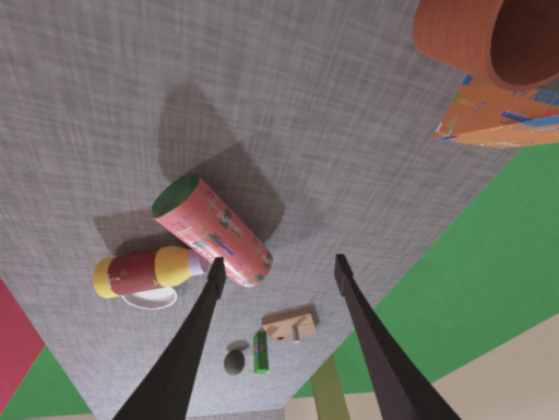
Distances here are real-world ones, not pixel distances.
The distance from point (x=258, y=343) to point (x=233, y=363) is 73 mm.
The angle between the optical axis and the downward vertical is 38 deg.
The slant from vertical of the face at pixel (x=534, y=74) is 9 deg.
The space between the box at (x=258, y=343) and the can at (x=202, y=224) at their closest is 211 mm.
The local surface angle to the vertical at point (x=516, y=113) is 0 deg.
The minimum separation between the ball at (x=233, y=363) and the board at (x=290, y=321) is 70 mm.
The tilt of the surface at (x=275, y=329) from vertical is 90 deg.
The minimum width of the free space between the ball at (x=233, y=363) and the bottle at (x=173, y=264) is 265 mm.
